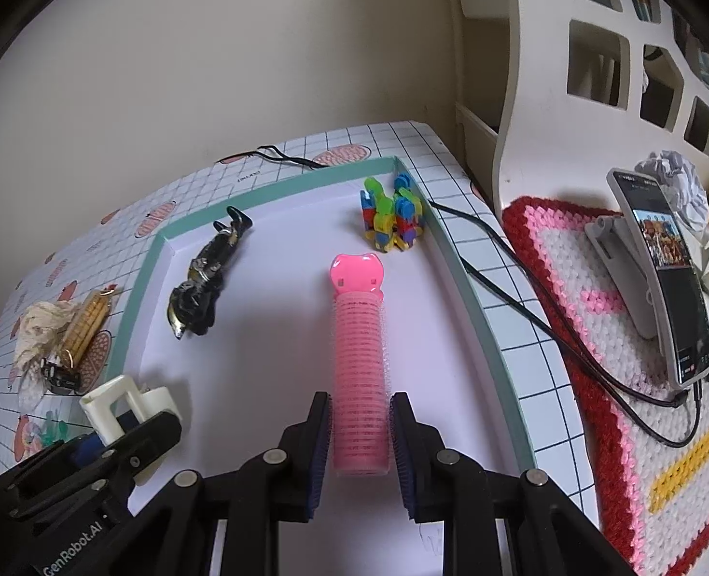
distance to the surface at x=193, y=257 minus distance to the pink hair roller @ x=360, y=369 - 122 mm.
